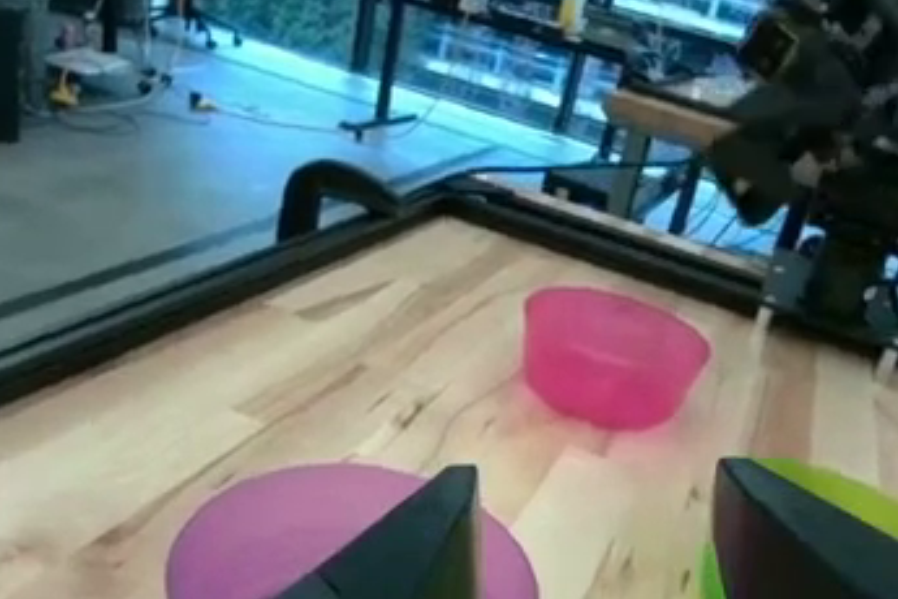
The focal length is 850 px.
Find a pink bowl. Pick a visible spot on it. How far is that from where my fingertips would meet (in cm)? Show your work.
Where the fingertips would meet: pixel (593, 500), depth ≈ 11.0 cm
Pink bowl: pixel (620, 373), depth ≈ 47.7 cm
Forward = object depth - fingertip depth = 47.7 - 11.0 = 36.7 cm
Right of the fingertips ≈ 5.0 cm
Down from the fingertips ≈ -0.7 cm
Total distance = √(forward² + right² + down²) = √(36.7² + 5.0² + (-0.7)²) = 37.0 cm
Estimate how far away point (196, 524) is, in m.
0.274
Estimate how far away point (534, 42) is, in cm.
361.1
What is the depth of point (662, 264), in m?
0.774
